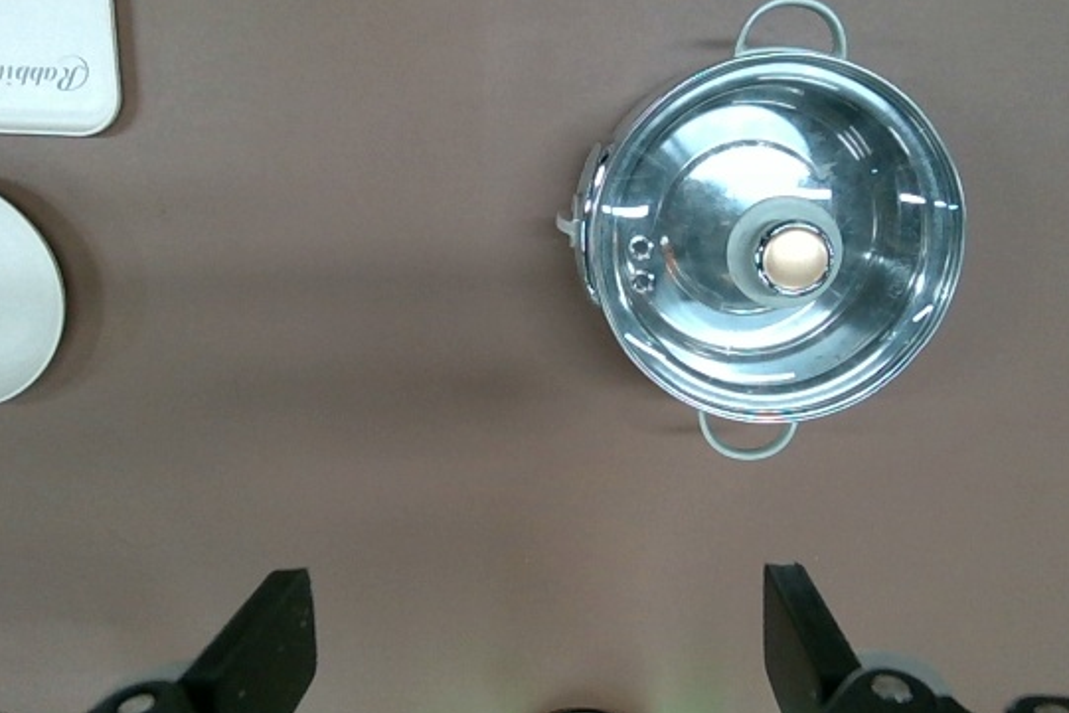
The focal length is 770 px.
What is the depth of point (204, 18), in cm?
59.6
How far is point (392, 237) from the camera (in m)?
0.63
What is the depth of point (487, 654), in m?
0.71
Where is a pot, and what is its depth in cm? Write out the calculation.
Location: (763, 228)
Edge pixels: (629, 356), (922, 112)
Span in the image = √((922 − 629)² + (356 − 112)²) = 381 px
Physical span ≈ 24.4 cm
Depth = focal length × physical span / span in the image = 770 × 24.4 / 381 = 49.3 cm
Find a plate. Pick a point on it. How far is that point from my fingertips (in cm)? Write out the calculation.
Where the fingertips would meet: at (539, 579), depth ≈ 16.4 cm
Plate: at (6, 279), depth ≈ 63.4 cm
Forward = object depth − fingertip depth = 63.4 − 16.4 = 47.0 cm
Right of the fingertips ≈ -47.7 cm
Down from the fingertips ≈ -7.8 cm
Total distance = √(forward² + right² + down²) = √(47.0² + (-47.7)² + (-7.8)²) = 67.4 cm
